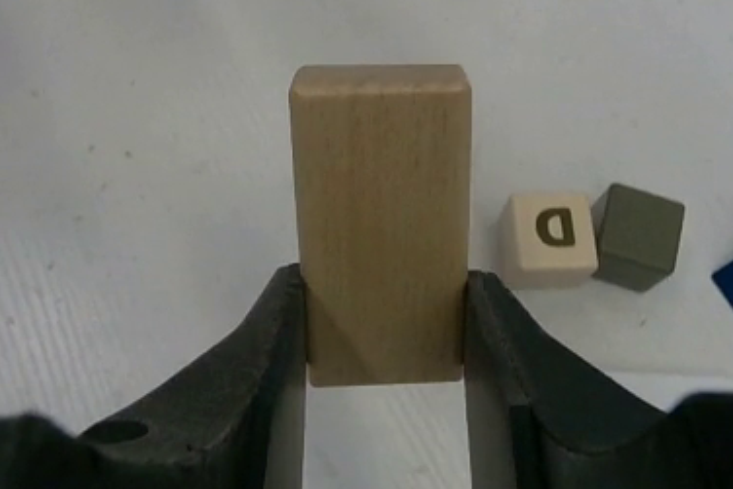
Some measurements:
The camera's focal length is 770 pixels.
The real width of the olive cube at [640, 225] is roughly 30 millimetres.
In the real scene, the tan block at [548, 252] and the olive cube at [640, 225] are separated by 37 millimetres, point to point.
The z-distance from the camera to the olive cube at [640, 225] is 280 millimetres.
